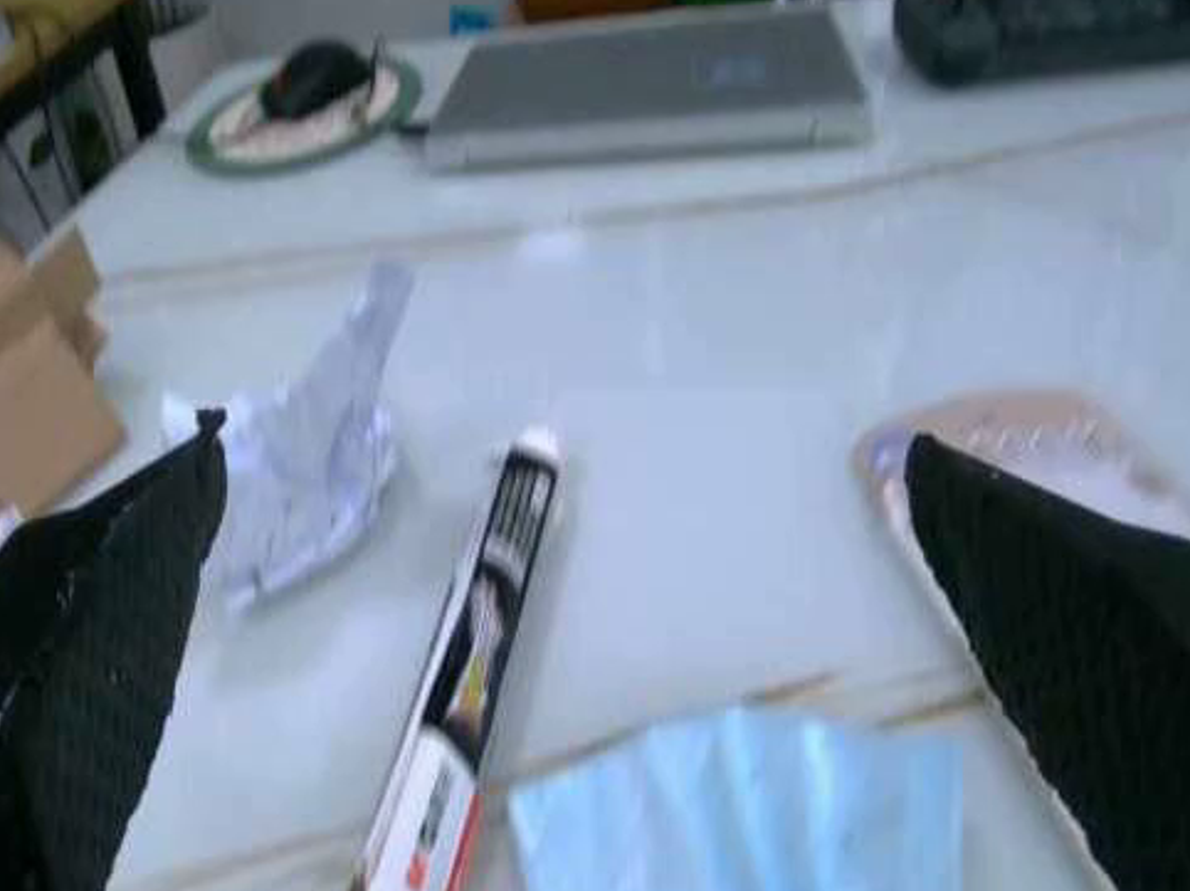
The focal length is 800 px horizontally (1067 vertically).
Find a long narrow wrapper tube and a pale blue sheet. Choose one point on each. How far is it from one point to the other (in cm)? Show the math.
Long narrow wrapper tube: pixel (467, 702), depth: about 26.1 cm
Pale blue sheet: pixel (749, 832), depth: about 24.2 cm
Offset in the image plane: about 9.0 cm
Depth offset = 26.1 - 24.2 = 1.9 cm
Straight-line distance = sqrt(offset in the image plane^2 + depth offset^2) = sqrt(9.0^2 + 1.9^2) = 9.2 cm
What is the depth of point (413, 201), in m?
0.57
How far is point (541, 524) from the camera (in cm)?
31.9
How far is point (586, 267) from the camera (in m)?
0.47
